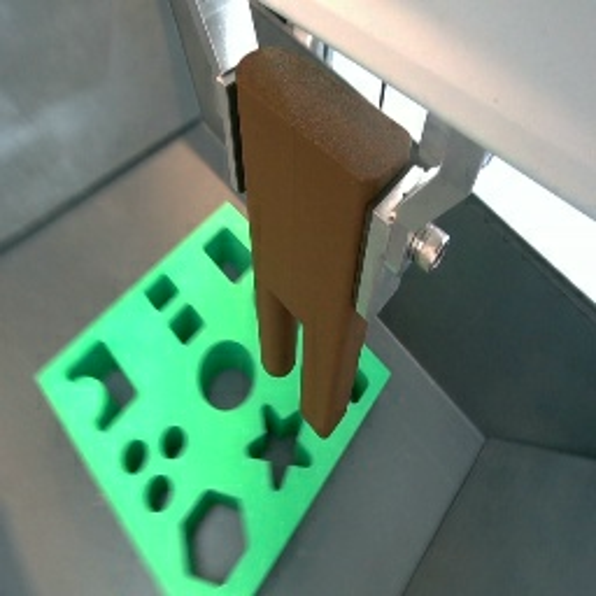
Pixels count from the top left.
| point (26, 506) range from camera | 0.32 m. |
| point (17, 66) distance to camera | 0.42 m. |
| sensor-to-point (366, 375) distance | 0.34 m. |
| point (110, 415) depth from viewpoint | 0.33 m. |
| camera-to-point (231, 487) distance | 0.30 m. |
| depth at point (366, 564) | 0.33 m. |
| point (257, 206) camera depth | 0.15 m. |
